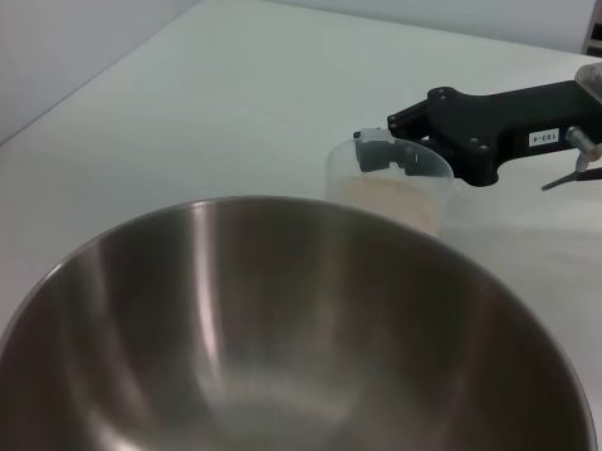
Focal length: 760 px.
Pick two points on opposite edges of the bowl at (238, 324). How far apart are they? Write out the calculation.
Physical size ≈ 21.0 cm
Opposite edges: (10, 324), (538, 324)
Apparent size = 538 - 10 = 528 px
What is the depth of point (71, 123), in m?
0.62
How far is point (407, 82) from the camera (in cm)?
69.9
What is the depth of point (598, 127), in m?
0.44
